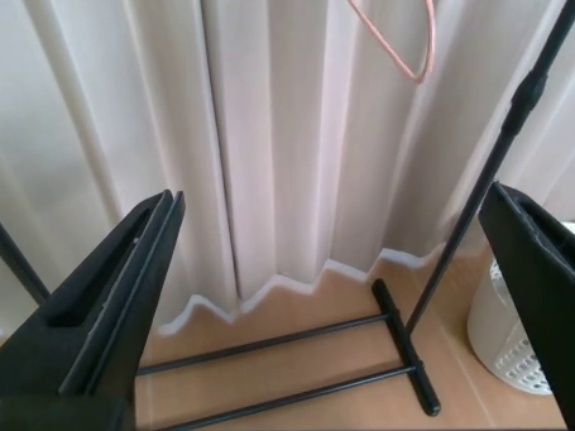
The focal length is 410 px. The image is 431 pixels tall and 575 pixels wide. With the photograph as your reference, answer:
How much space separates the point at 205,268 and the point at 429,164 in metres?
0.662

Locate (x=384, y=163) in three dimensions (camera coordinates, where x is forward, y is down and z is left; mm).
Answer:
(989, -125, -235)

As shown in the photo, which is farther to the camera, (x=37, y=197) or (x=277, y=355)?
(x=277, y=355)

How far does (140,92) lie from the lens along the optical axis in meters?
0.738

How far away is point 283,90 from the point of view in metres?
0.803

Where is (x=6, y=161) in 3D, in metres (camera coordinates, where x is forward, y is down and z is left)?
(0.731, -0.095, 0.490)

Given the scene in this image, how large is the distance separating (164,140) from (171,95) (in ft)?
0.390

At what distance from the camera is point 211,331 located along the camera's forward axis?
1226mm

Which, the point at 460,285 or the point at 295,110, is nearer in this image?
the point at 295,110

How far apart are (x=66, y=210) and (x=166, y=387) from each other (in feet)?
1.830

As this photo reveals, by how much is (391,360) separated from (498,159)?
725 millimetres

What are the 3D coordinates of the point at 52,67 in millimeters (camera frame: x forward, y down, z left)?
(641, -227, 360)

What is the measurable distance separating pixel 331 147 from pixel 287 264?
0.450 meters

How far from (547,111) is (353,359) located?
2.735 feet

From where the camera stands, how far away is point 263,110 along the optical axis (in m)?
0.821

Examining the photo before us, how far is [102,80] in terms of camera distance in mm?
676

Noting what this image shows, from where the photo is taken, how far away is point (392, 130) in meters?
0.917

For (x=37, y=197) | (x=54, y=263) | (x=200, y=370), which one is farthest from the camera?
(x=200, y=370)

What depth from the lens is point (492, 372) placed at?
111.5 centimetres

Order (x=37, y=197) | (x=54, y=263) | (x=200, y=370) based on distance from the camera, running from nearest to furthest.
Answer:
(x=37, y=197)
(x=54, y=263)
(x=200, y=370)

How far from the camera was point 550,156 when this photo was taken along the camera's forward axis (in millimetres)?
1172

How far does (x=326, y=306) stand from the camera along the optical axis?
128.9 centimetres

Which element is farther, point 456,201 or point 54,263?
point 456,201
